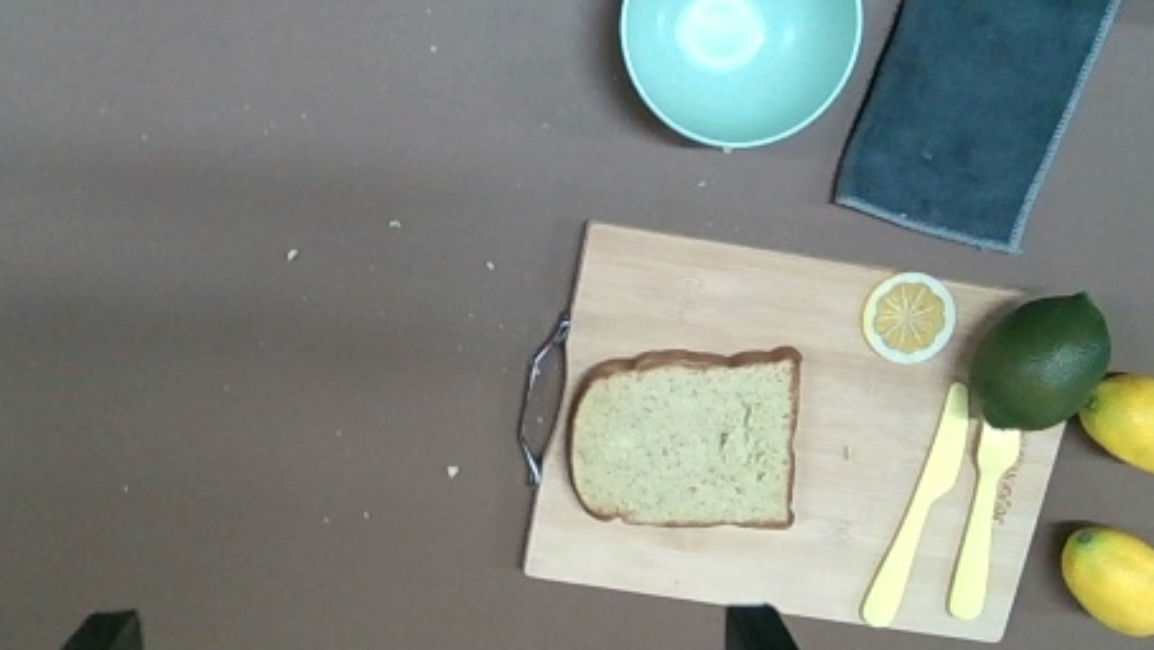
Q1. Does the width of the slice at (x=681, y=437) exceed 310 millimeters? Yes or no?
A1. no

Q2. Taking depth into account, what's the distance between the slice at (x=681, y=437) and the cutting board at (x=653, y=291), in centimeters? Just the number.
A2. 9.1

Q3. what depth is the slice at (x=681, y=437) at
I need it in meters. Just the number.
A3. 0.607

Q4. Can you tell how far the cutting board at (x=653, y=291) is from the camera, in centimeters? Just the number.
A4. 60.3

